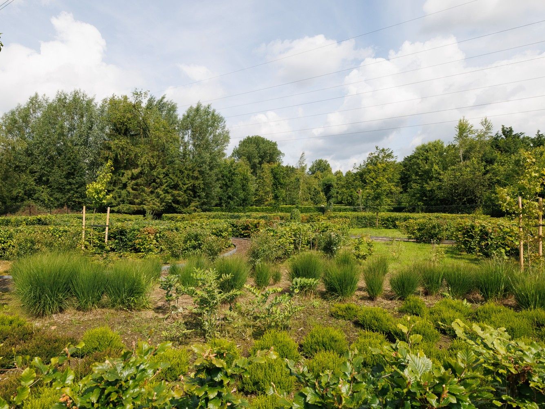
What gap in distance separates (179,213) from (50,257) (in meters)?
23.5

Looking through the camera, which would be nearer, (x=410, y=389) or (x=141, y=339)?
(x=410, y=389)

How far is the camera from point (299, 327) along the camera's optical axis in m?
4.24

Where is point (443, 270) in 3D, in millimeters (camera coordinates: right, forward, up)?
(2960, 5507, -1144)

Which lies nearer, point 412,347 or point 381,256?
point 412,347

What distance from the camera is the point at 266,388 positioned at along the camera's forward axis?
255cm

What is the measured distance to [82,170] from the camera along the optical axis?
3157 cm

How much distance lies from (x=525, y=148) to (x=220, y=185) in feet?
103

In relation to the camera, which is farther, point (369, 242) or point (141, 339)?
point (369, 242)

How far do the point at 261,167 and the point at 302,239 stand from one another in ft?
141

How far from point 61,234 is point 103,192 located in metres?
2.12

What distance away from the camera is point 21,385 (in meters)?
2.75

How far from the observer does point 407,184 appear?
4204cm

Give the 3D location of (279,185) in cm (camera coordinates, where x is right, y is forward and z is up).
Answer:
(79, 3744, 224)

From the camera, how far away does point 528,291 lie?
14.9 feet

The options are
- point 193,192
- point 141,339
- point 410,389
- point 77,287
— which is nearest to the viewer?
point 410,389

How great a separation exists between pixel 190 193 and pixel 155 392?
96.3 feet

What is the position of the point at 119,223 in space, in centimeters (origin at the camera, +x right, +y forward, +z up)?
(-503, 998, -61)

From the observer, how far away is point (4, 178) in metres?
28.5

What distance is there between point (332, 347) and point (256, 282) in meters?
2.68

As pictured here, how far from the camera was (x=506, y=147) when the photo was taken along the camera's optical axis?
38.3 meters

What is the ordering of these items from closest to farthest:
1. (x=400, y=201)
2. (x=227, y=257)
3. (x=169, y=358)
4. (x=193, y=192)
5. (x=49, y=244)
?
(x=169, y=358)
(x=227, y=257)
(x=49, y=244)
(x=193, y=192)
(x=400, y=201)

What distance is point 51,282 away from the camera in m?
4.49
